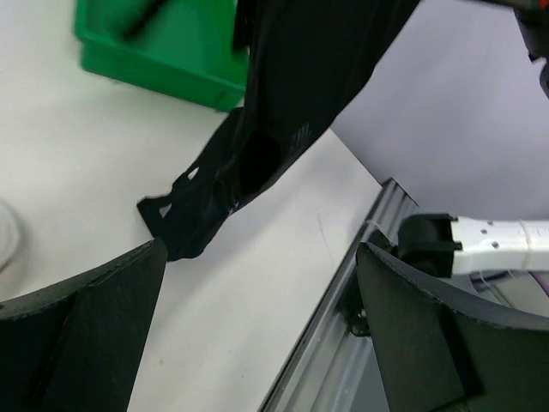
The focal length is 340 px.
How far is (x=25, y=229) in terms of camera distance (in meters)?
0.303

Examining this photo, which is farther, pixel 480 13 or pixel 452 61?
pixel 452 61

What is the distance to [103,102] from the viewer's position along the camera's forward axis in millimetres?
414

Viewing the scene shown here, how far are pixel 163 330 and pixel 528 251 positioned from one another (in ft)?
1.388

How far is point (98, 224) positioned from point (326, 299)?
0.307m

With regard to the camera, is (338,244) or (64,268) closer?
(64,268)

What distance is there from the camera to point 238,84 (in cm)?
53.7

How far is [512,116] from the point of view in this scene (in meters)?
0.577

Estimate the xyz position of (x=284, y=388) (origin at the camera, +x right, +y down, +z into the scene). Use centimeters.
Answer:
(1.2, 20.2, 37.4)

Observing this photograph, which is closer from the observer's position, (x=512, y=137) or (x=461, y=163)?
(x=512, y=137)

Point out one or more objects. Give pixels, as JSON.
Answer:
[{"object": "garment", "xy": [283, 103]}]

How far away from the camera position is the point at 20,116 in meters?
0.348

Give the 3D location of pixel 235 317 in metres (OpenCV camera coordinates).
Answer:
(-0.043, 0.124, 0.383)

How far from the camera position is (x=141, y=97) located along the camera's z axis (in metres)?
0.452

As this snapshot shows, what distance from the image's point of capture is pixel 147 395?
298mm

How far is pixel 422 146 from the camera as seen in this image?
68.1 cm

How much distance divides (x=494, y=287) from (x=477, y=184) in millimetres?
307

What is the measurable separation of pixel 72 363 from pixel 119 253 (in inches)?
11.06
